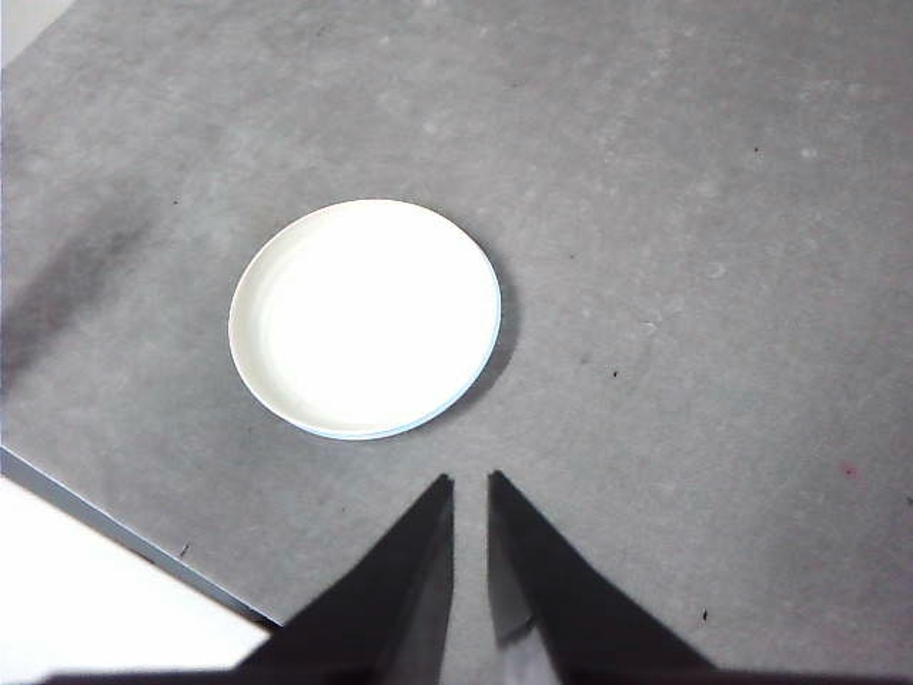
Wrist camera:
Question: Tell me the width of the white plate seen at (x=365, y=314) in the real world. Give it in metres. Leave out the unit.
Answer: 0.198

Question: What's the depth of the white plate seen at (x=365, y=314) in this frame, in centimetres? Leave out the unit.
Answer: 50.5

